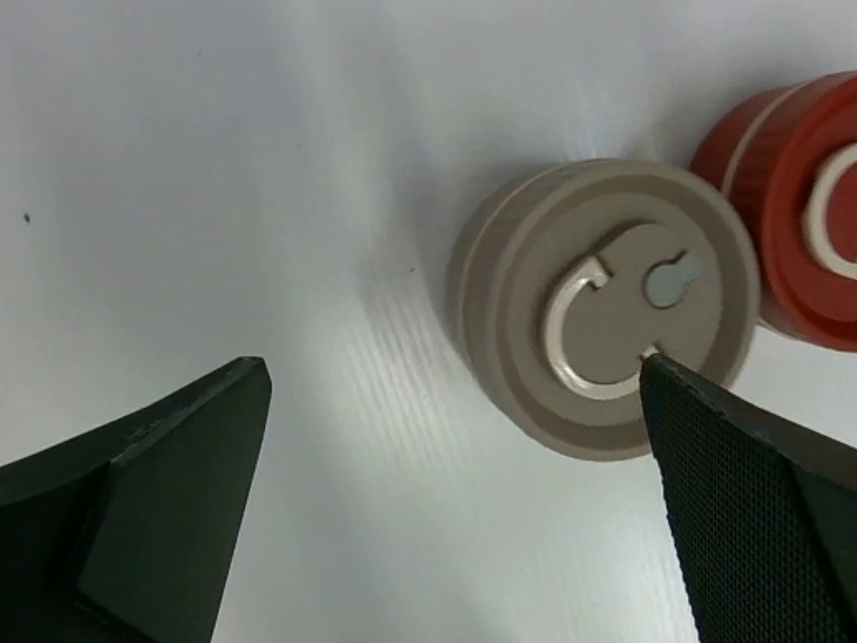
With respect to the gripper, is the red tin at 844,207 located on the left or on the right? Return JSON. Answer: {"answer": "right"}
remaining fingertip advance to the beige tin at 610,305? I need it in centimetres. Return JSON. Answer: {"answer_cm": 6.7}
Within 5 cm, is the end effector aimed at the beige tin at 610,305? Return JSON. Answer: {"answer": false}
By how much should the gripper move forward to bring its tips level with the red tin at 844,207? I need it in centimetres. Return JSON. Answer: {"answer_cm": 10.9}
